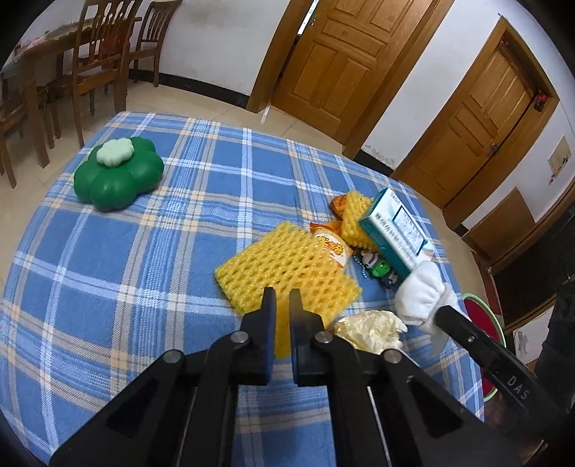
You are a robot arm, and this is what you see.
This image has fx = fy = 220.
Looking through the camera, the point at 121,352 is about 3.9 inches away.
Of the point at 339,189 and the point at 254,53, the one with the larger depth is the point at 254,53.
The point at 199,180 and the point at 231,323 are 5.6 inches apart.
The distance of the point at 339,189 from the point at 133,107 is about 69.6 inches.
The distance from the camera to the point at 133,107 is 45.9 inches.
